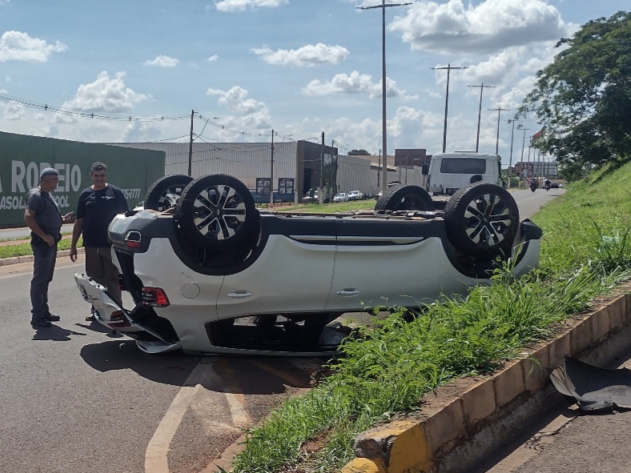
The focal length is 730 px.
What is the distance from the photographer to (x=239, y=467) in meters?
3.86

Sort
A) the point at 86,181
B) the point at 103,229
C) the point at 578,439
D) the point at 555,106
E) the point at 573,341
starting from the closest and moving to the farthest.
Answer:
the point at 578,439 < the point at 573,341 < the point at 103,229 < the point at 86,181 < the point at 555,106

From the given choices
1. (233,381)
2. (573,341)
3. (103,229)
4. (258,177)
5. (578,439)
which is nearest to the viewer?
(578,439)

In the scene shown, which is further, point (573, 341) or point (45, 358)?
point (45, 358)

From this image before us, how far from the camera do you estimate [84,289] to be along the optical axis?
6.80m

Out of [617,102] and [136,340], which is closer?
[136,340]

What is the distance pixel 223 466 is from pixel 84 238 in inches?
179

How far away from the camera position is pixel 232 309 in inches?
249

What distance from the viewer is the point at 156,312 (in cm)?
624

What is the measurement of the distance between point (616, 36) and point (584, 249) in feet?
102

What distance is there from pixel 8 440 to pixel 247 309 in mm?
2238

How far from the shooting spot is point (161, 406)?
5488 millimetres

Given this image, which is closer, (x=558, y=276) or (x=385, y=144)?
(x=558, y=276)

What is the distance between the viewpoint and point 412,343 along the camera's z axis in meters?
4.82

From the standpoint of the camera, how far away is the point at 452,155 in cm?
2138

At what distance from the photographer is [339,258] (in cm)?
649

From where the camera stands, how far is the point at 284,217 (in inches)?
255

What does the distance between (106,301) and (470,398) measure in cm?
358

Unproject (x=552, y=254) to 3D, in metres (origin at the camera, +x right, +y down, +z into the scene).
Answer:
(2.61, 0.19, 8.09)

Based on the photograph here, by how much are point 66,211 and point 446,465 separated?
25735mm

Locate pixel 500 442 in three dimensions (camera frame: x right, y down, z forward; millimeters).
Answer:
(1063, 1186, 4223)

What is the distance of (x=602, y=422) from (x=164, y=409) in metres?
3.03

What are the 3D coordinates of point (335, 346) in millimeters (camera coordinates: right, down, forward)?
(183, 1022, 6828)
